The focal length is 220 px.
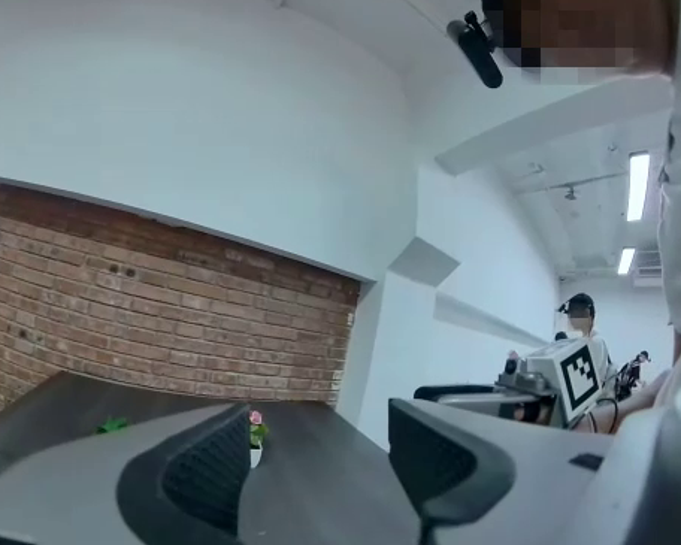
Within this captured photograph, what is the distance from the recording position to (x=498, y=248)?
6.508ft

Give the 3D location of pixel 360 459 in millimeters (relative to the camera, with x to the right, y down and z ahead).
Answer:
(80, 603, 595)

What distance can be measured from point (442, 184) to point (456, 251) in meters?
0.37

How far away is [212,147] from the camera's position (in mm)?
744

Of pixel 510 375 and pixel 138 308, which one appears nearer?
pixel 510 375

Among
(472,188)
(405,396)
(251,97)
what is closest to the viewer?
(251,97)

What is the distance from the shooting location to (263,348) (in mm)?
920

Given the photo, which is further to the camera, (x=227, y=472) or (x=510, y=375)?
(x=510, y=375)

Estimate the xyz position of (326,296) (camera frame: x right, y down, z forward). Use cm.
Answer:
(-7.0, 12.0, 111.8)

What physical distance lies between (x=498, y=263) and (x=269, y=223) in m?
2.08

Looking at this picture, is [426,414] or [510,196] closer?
[426,414]

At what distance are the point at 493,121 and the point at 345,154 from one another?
2.416 ft

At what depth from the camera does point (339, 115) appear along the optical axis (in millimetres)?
1100

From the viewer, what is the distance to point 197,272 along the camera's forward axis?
804 mm

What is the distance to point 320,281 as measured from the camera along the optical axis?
1.10 meters

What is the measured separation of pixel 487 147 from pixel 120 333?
6.064 feet

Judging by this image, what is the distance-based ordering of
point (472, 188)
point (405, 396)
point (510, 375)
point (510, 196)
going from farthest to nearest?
point (510, 196)
point (472, 188)
point (405, 396)
point (510, 375)

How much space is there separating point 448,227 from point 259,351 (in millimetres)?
1118

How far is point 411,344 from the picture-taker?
44.86 inches

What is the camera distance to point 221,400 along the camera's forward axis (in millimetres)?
768

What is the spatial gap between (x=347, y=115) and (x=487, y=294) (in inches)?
67.10

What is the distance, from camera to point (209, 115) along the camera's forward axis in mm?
738

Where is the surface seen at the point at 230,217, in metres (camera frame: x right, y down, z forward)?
(-0.403, -0.212, 0.771)
